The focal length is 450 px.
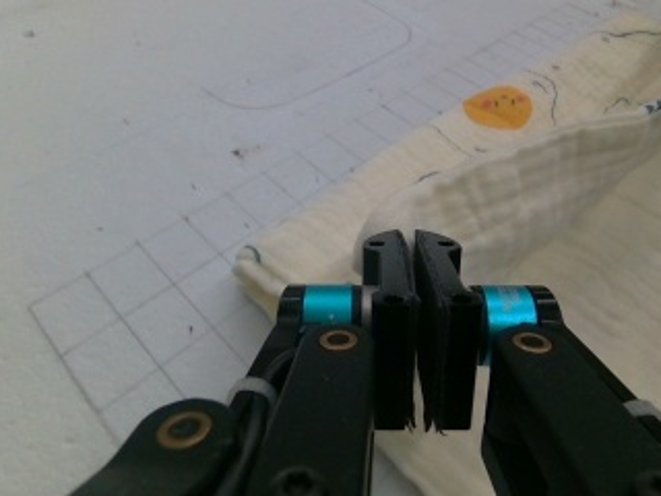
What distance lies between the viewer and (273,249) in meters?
0.17

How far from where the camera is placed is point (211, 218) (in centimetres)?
18.3

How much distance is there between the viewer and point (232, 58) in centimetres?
25.5

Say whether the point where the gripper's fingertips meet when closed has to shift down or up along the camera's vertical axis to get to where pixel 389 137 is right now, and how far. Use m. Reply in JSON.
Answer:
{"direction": "up", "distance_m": 0.062}

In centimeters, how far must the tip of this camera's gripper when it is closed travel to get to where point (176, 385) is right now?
7.9

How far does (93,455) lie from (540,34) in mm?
340

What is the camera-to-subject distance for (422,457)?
0.13m

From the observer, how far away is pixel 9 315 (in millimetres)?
153

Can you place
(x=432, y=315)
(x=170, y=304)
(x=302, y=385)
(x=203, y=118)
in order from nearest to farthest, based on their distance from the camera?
(x=302, y=385)
(x=432, y=315)
(x=170, y=304)
(x=203, y=118)

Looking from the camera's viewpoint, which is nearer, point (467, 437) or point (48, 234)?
point (467, 437)

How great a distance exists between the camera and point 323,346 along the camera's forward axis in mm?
70

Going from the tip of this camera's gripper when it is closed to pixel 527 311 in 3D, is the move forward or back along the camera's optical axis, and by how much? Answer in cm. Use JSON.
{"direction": "back", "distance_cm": 3.4}

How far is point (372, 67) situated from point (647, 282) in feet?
0.59

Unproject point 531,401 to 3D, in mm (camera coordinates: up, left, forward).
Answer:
(-20, -26, 57)

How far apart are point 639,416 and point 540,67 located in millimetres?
266

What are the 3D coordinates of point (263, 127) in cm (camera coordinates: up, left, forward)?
(5.8, 3.2, 22.0)

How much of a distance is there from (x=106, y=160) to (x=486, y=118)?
185mm

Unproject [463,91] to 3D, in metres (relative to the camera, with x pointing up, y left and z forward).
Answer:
(0.088, -0.075, 0.248)

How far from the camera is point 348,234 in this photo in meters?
0.18

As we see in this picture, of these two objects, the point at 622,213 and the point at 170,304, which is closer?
the point at 170,304

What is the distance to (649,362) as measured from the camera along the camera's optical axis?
0.493 feet

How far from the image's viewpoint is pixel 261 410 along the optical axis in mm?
63

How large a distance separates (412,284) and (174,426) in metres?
0.05

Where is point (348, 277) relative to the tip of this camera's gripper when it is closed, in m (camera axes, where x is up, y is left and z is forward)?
(-0.003, 0.012, 0.051)

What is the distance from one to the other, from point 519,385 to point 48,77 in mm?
264

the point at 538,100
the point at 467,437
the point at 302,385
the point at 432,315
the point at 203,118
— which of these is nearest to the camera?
the point at 302,385

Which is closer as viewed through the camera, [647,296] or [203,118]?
[647,296]
